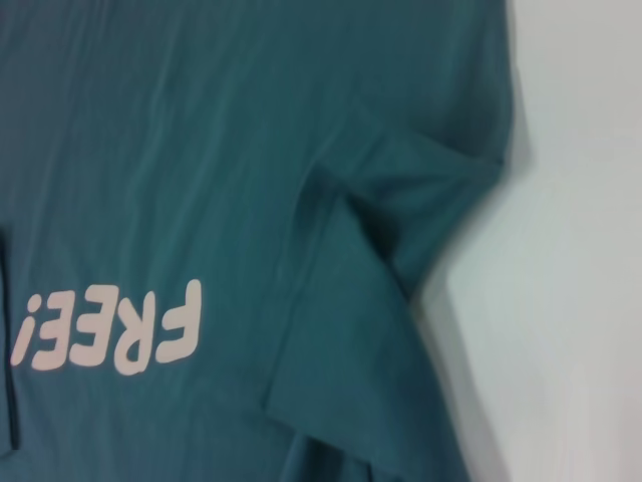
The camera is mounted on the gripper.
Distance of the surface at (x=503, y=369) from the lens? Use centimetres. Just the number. 26.0
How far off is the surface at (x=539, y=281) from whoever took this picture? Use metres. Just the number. 0.263
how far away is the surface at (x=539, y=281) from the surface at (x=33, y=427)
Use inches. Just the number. 13.3
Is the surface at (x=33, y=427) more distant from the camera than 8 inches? yes
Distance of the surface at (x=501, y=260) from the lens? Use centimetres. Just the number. 27.4
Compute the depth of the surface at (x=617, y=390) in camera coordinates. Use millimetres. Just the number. 236
